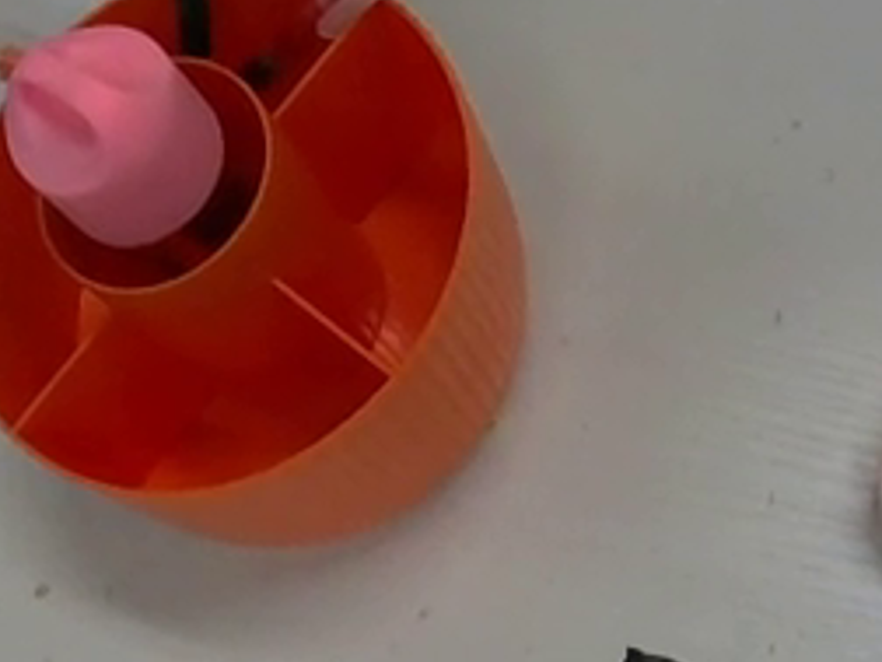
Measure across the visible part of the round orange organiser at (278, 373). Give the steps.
Physical size ≈ 14.7 cm
Edges: (21, 445), (475, 116)
Size in pixels = √((475 − 21)² + (445 − 116)²) = 561 px
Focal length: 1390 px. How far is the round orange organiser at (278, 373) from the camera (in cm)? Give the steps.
Depth = focal length × physical size / size in pixels = 1390 × 14.7 / 561 = 36.4 cm
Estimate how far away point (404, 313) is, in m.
0.406
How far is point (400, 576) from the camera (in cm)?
41.0
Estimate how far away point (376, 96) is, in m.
0.370
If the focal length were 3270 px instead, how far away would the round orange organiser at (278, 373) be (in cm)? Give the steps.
Depth = focal length × physical size / size in pixels = 3270 × 14.7 / 561 = 85.7 cm
